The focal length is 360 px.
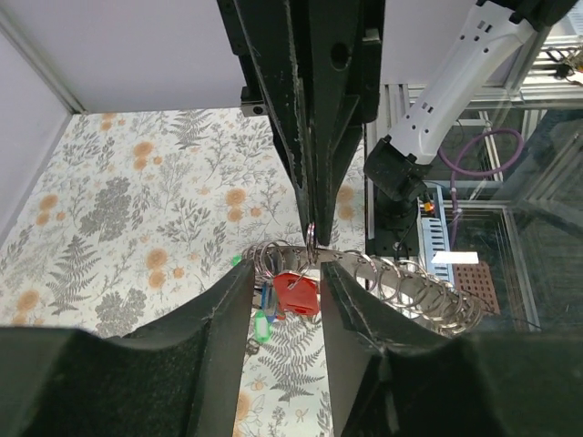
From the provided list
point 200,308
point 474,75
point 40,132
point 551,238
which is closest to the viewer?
point 200,308

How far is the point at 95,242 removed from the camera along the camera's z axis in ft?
2.18

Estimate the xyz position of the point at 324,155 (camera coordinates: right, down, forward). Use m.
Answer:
(0.013, -0.029, 0.151)

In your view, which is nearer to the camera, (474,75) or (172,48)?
(474,75)

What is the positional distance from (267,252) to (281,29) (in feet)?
0.32

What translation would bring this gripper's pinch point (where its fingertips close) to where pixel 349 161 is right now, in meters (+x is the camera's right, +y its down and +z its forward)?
(0.034, -0.052, 0.040)

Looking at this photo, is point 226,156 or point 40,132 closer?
point 226,156

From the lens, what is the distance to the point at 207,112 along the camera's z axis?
80.9cm

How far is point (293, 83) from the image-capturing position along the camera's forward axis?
0.477 ft

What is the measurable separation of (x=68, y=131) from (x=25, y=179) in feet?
0.49

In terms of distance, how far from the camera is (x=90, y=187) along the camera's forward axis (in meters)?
0.74

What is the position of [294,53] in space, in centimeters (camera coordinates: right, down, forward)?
(0.0, -6.8, 14.2)

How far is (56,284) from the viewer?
2.065 ft

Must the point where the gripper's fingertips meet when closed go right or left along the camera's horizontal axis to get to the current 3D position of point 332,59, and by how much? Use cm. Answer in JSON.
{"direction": "right", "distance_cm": 1.9}

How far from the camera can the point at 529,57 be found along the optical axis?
67.3 cm

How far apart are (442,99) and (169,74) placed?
615 mm

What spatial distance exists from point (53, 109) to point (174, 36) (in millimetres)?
375

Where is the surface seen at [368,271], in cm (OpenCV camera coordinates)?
(3.5, 2.3, 16.7)

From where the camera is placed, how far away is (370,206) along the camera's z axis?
2.062 ft

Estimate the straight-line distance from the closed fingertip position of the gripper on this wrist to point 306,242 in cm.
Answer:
1.9

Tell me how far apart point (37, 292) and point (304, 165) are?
679 mm

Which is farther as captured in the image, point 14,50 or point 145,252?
point 14,50

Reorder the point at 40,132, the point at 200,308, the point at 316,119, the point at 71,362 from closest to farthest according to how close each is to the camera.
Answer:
the point at 71,362 → the point at 200,308 → the point at 316,119 → the point at 40,132

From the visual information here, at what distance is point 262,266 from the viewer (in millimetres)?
171

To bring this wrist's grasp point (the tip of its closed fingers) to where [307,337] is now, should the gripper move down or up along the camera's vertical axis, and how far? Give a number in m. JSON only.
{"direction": "down", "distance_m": 0.152}

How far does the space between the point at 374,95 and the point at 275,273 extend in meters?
0.11

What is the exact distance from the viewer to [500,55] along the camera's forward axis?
40.8 centimetres
